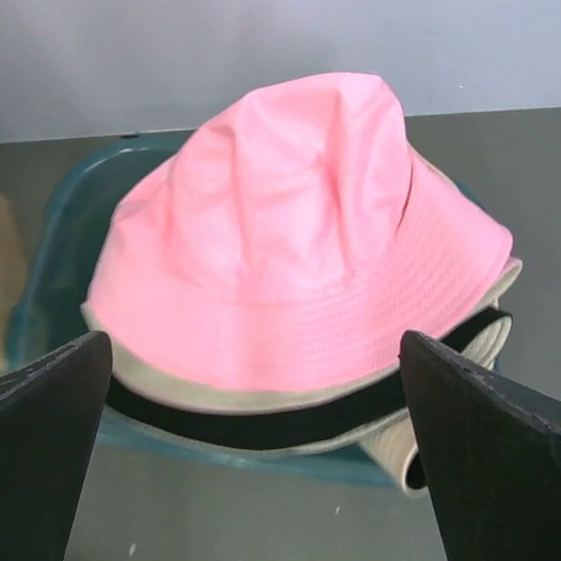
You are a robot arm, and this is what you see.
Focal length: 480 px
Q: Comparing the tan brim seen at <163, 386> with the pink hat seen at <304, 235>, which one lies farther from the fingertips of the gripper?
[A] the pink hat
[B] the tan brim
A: B
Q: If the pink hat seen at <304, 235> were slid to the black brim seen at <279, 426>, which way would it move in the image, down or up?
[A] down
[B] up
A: A
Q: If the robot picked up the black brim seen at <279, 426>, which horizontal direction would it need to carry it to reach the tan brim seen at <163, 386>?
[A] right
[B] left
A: B
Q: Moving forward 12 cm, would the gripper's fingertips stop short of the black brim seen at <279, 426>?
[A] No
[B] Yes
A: A
